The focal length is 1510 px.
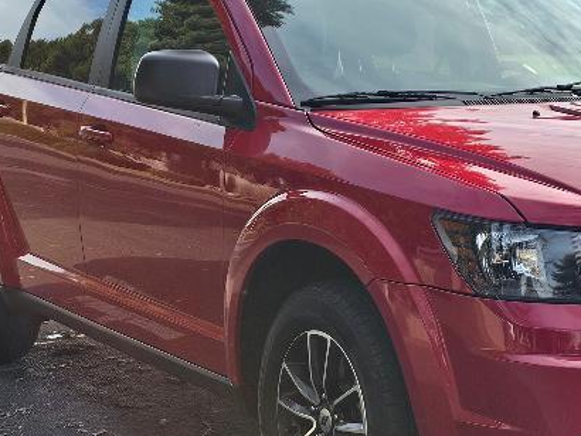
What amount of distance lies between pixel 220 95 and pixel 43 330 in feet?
11.2

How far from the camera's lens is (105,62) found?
6.10 meters

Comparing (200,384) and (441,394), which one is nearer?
(441,394)

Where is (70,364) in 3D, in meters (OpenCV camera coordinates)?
(-1.05, 0.70, 7.45)

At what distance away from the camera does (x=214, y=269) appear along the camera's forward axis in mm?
5144

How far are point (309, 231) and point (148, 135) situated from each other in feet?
4.09

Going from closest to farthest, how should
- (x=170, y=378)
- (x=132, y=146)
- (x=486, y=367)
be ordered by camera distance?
1. (x=486, y=367)
2. (x=132, y=146)
3. (x=170, y=378)

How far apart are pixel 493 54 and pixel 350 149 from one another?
118 cm

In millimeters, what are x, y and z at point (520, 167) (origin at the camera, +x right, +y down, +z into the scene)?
(635, -138, 4134)

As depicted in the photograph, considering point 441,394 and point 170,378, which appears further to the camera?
point 170,378

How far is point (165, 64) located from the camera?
5007 millimetres

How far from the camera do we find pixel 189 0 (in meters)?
5.65

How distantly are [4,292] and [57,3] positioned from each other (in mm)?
1308

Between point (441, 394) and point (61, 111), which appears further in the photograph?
point (61, 111)

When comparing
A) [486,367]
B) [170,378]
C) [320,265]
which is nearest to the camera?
[486,367]

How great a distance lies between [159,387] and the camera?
6968 millimetres

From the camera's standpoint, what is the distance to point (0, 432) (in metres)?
6.26

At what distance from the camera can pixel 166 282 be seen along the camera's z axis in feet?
18.1

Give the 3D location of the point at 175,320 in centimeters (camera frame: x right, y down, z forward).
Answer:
(-41, 36, 547)

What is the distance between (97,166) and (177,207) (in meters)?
0.69

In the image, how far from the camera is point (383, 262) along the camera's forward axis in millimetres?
4204

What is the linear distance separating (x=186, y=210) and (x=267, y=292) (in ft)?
1.89

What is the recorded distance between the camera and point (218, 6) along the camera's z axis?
544 cm
